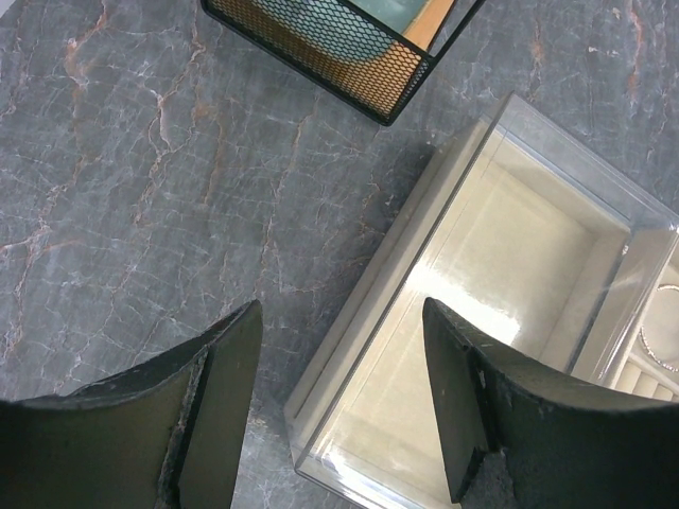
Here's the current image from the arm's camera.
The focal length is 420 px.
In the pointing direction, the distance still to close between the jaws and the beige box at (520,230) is 0.121 m.
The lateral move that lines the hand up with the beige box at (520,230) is 0.126 m to the right.
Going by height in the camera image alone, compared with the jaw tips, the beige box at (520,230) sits higher.
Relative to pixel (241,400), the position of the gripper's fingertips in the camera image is higher.
